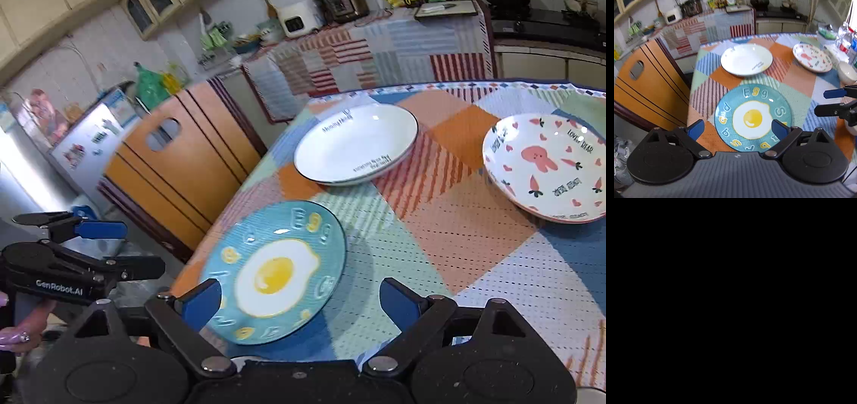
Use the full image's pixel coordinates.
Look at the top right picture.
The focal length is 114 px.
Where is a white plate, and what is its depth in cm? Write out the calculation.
Pixel: (746, 59)
Edge pixels: (720, 60), (773, 59)
Span in pixels = √((773 − 720)² + (60 − 59)²) = 53 px
Real span ≈ 19.9 cm
Distance from the camera = focal length × real span ÷ span in pixels = 114 × 19.9 ÷ 53 = 42.8 cm
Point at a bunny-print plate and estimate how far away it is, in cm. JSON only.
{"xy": [812, 57], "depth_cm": 42.0}
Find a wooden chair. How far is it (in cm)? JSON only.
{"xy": [649, 85], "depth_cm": 37.2}
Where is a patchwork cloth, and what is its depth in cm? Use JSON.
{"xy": [788, 79], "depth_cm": 37.2}
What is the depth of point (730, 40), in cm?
57.8
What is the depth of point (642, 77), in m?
0.34
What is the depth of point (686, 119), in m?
0.60
